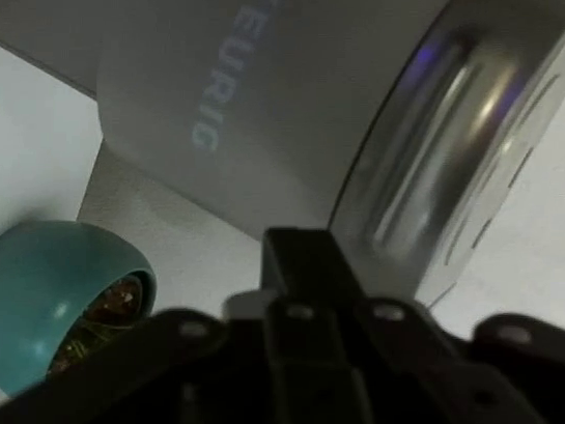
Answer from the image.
What's the camera's distance to point [33, 412]?
Answer:
It's about 0.10 m away.
What depth would a depth sensor at the camera report for point [64, 24]?
Answer:
0.37 m.
What's the spatial distance between point [488, 390] and point [428, 43]?
Answer:
About 0.13 m apart.
Guess how far point [488, 390] is from the lens.
Answer:
0.10 m, roughly.
Looking at this photo, what's the depth of point [312, 55]?
Answer:
It's 0.22 m away.
Where along the depth axis is point [428, 43], counting from the camera?
Answer:
Somewhere near 0.21 m.
i need the depth for point [196, 26]
Answer:
0.23 m from the camera.
Checking: how far is point [331, 182] from my camera right now?
Answer:
Depth: 0.22 m.
